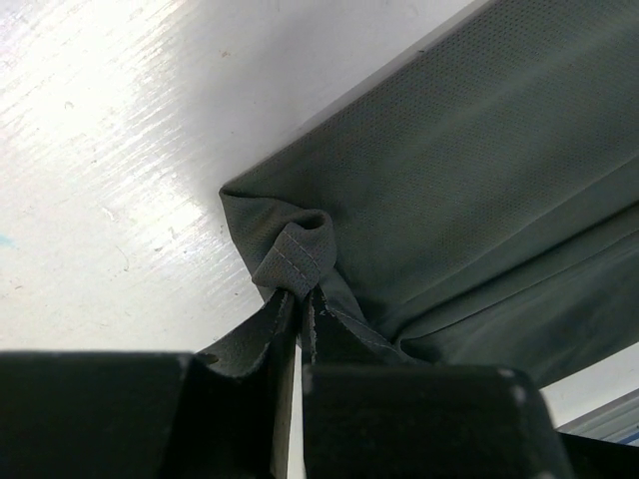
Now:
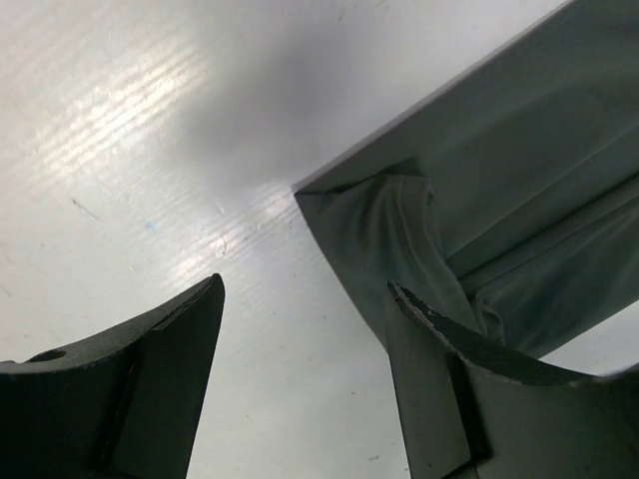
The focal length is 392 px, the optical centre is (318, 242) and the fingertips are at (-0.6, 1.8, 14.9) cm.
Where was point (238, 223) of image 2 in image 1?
[140, 229]
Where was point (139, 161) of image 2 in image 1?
out of view
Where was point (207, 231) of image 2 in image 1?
[98, 243]
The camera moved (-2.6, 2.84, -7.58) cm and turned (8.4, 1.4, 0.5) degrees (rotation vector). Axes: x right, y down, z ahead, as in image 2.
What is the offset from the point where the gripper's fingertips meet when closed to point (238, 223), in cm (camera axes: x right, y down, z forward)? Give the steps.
Match in image 1: (140, 229)
Lens distortion: small
Corrected for the turn = (140, 229) rotated by (-8.4, -1.4, -0.5) degrees = (127, 288)
Shift in x = 127 − 238 = -111 px
Pixels from centre = 127 − 318 = -191 px
Depth = (focal length × move right − pixels from centre × move ahead) ÷ shift = (392 × (-2.6) − (-191) × (-7.58)) ÷ (-111) = (-1019.2 − 1447.78) ÷ (-111) = -2466.98 ÷ (-111) = 22.2 cm
Right of the camera = (x − centre x) × depth ÷ focal length = (238 − 318) × 22.2 ÷ 392 = -4.5 cm
Down from the camera = (y − centre y) × depth ÷ focal length = (223 − 242) × 22.2 ÷ 392 = -1.1 cm
From the fingertips = (right, down, depth) − fingertips = (-4.5, -1.1, 22.2) − (-0.6, 1.8, 14.9) = (-3.9, -2.9, 7.3) cm
Between the fingers? no
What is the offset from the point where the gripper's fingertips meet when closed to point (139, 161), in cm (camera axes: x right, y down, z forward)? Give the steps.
Match in image 1: out of view, so can't triangulate
Depth by eye ≈ 19.6 cm
Right of the camera = (x − centre x) × depth ÷ focal length = (139 − 318) × 19.6 ÷ 392 = -9.0 cm
Down from the camera = (y − centre y) × depth ÷ focal length = (161 − 242) × 19.6 ÷ 392 = -4.1 cm
From the fingertips = (right, down, depth) − fingertips = (-9.0, -4.1, 19.6) − (-0.6, 1.8, 14.9) = (-8.4, -5.9, 4.7) cm
Between the fingers? no
